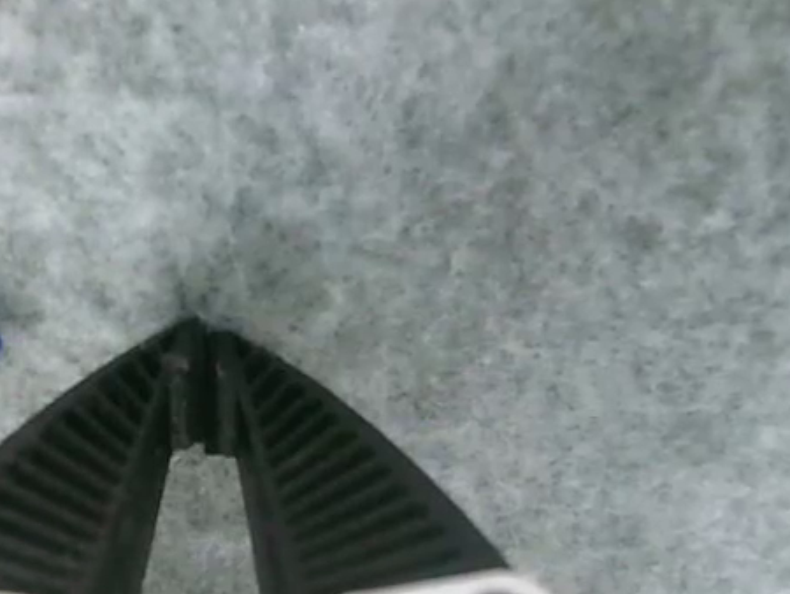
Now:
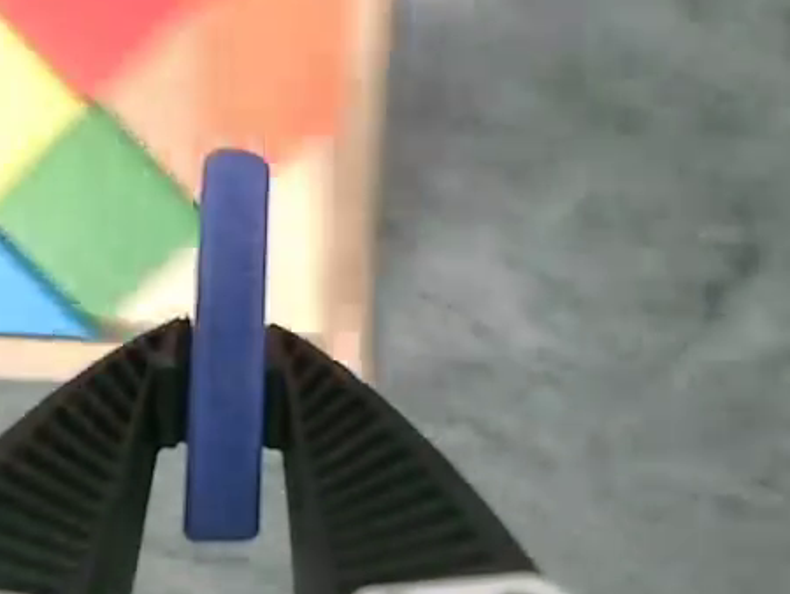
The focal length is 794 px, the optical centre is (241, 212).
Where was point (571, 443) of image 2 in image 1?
[359, 182]
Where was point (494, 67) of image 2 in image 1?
out of view
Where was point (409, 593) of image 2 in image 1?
on the gripper
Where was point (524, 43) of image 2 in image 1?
out of view
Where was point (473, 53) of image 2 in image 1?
out of view
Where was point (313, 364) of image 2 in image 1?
on the gripper
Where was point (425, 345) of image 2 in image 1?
[105, 10]
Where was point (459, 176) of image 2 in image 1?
out of view
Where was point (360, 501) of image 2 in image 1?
on the gripper
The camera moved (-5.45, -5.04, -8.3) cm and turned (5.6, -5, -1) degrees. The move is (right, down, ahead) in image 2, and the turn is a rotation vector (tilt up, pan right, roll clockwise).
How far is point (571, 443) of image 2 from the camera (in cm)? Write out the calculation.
Match in image 1: (359, 182)
Lens distortion: small
Corrected for the turn = (359, 182) rotated by (-5.6, 5, 1) degrees = (431, 263)
Disparity in y = 263 - 443 = -180 px
Pixels from centre = 263 - 212 = 51 px
Depth = (focal length · move down - pixels from centre · move ahead) / disparity = (794 · (-5.04) - 51 · (-8.3)) / (-180) = (-4001.76 - (-423.3)) / (-180) = -3578.46 / (-180) = 19.9 cm
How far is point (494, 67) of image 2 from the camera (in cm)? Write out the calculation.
Match in image 1: out of view, so can't triangulate
Depth by eye ≈ 17.9 cm
